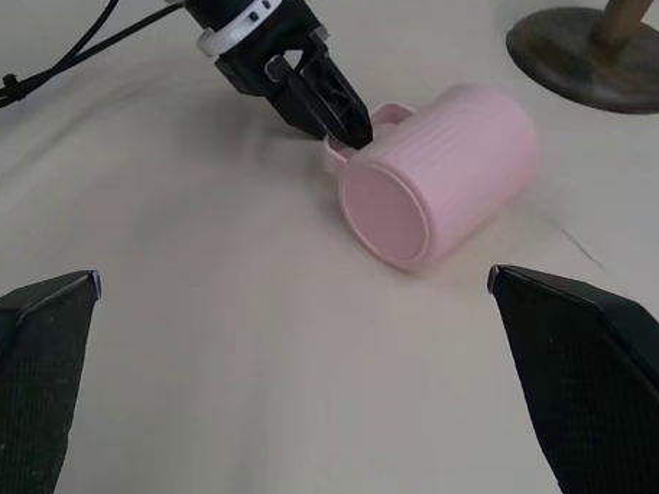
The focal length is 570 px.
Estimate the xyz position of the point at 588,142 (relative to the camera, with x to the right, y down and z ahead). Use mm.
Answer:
(188, -77, 432)

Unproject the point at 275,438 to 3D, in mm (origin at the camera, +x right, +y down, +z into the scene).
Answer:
(-25, 89, 265)

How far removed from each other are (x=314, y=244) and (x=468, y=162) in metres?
0.099

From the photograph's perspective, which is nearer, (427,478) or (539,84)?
(427,478)

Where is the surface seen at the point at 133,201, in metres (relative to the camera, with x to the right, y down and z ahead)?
(-0.124, -0.029, 0.351)

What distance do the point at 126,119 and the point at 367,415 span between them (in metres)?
0.268

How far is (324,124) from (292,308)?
10.9cm

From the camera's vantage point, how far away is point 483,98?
32.8cm

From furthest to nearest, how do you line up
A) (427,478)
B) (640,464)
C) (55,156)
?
(55,156), (427,478), (640,464)

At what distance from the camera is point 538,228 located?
0.366 meters

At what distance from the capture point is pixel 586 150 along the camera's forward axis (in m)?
0.425

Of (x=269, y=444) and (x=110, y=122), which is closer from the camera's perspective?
(x=269, y=444)

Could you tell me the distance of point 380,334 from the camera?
11.96 inches

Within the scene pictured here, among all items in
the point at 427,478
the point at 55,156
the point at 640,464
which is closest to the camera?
the point at 640,464

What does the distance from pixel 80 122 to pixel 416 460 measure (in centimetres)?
31.4

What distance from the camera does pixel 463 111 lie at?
0.320 metres

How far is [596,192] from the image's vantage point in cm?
39.6

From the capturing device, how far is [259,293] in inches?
12.39

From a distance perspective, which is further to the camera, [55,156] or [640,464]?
[55,156]

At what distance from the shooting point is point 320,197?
14.44 inches

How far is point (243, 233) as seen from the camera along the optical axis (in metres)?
0.343

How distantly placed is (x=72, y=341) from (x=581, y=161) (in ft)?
1.317

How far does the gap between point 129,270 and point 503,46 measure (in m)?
0.379
